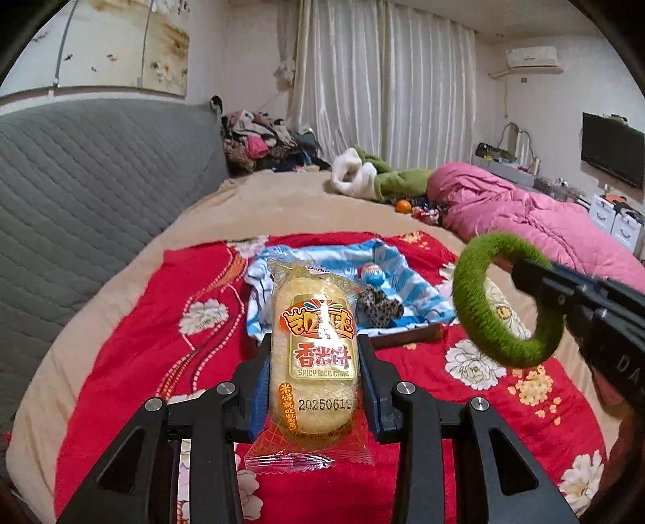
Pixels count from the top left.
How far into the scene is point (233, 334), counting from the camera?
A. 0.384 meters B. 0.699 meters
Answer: A
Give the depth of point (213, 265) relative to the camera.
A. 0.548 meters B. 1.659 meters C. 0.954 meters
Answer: A
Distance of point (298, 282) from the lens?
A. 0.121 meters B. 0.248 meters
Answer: A
